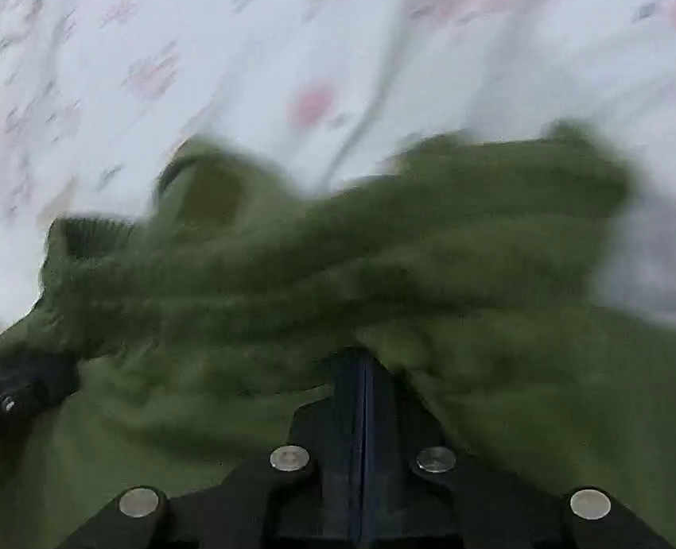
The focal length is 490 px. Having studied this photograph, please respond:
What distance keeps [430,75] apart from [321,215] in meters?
0.105

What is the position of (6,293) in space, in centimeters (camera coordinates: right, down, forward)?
(-26.7, 2.0, 33.2)

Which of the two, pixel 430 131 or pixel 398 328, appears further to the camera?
pixel 430 131

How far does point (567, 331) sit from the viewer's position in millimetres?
114

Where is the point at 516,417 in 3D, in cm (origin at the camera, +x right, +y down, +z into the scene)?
(4.3, 3.6, 11.2)

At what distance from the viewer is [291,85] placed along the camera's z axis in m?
0.233

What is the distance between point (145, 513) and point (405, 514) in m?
0.041

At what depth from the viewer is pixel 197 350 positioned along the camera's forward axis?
0.522 feet

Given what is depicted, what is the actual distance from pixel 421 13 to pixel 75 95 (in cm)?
29.6

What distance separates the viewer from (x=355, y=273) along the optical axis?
0.420 ft

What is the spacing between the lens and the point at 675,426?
0.338 ft

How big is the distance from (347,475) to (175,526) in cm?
3.0

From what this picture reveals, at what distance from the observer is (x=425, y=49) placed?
197mm

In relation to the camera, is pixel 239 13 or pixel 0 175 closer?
pixel 239 13

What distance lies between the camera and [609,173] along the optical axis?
0.409ft

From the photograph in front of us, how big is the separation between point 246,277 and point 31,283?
0.879 ft

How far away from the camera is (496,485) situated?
0.237 feet

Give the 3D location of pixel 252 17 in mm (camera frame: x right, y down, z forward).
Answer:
(-53, -150, 259)

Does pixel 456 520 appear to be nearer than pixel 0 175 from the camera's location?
Yes

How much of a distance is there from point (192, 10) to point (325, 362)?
0.894 feet

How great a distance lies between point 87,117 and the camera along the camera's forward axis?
32.8 centimetres

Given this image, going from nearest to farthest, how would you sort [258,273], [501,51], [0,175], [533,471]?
[533,471] < [258,273] < [501,51] < [0,175]

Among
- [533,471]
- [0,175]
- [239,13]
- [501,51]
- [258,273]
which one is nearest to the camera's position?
[533,471]
